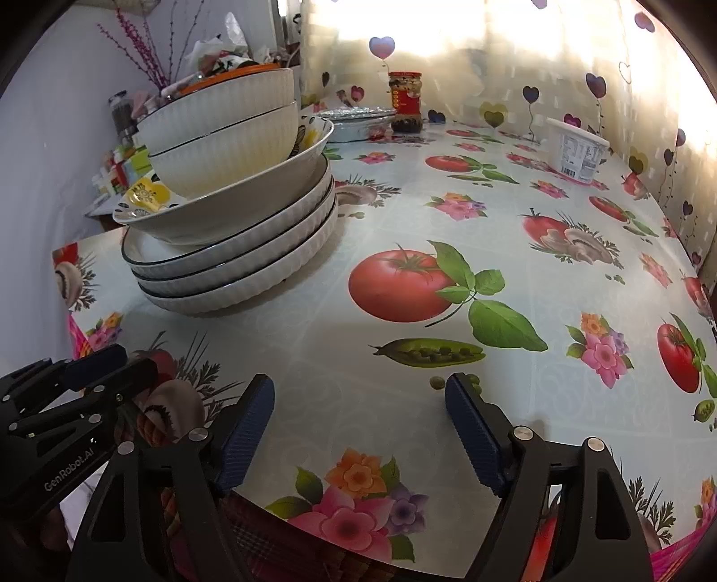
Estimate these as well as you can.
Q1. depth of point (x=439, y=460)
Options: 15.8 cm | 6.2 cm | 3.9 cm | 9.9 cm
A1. 9.9 cm

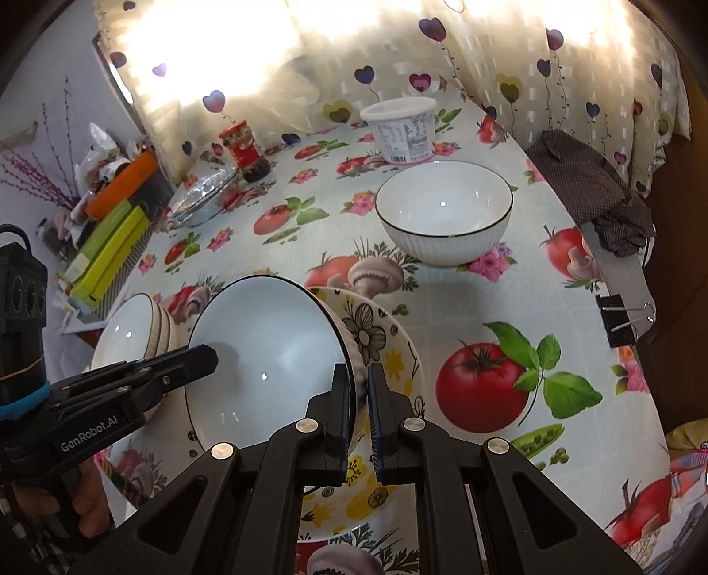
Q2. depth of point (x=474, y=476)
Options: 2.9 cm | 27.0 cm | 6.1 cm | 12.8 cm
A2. 6.1 cm

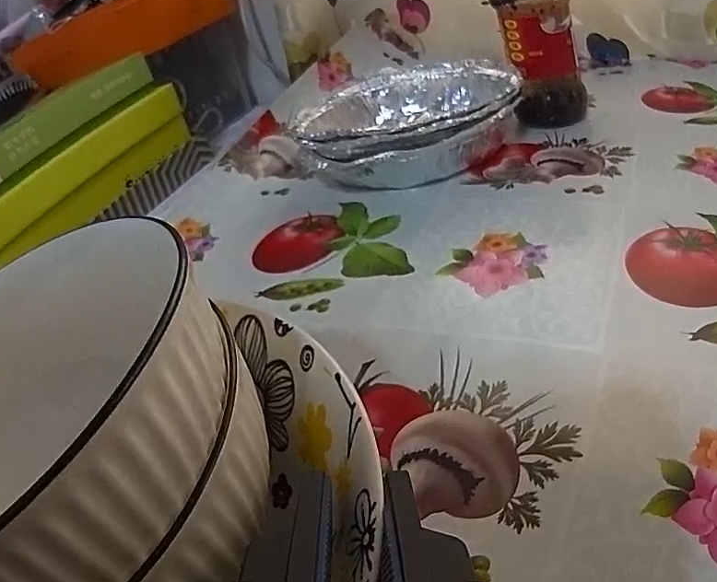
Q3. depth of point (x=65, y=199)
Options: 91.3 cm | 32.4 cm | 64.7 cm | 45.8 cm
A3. 45.8 cm

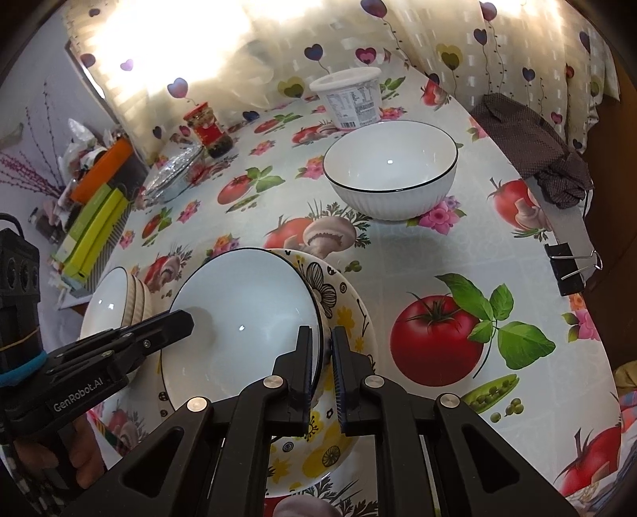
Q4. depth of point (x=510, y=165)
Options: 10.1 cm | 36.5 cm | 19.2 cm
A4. 19.2 cm

